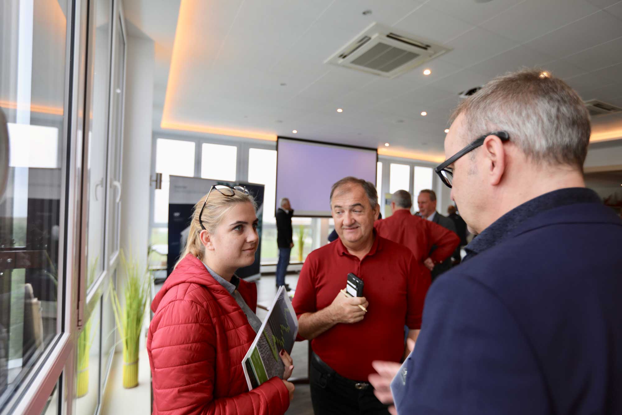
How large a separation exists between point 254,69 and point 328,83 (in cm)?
108

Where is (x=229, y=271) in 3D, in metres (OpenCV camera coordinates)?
(-0.32, 0.25, 1.35)

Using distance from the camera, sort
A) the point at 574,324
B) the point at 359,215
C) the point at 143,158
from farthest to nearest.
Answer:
the point at 143,158
the point at 359,215
the point at 574,324

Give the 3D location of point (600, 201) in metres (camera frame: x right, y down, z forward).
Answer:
(0.48, -0.01, 0.57)

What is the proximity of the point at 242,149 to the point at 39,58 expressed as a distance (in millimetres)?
8086

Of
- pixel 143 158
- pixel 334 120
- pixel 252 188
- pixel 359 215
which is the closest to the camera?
pixel 359 215

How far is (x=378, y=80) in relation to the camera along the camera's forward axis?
4.70m

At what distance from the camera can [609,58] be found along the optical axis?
12.5 feet

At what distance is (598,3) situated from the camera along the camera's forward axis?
2.83 metres

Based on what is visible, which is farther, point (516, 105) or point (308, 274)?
point (308, 274)

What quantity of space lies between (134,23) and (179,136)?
521cm

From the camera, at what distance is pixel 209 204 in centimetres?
138

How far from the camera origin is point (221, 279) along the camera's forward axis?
1.28 meters

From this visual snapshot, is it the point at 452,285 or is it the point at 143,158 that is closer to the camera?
the point at 452,285

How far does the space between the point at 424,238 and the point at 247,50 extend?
9.36 feet

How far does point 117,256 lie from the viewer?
129 inches

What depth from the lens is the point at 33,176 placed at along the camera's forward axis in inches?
37.6

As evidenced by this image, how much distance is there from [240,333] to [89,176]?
3.19 feet

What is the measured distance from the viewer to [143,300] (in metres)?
2.57

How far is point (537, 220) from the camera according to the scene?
54cm

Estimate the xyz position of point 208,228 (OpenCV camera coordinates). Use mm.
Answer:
(-403, 84, 1349)

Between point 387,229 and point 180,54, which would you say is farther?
point 180,54

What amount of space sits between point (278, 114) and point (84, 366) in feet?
18.1
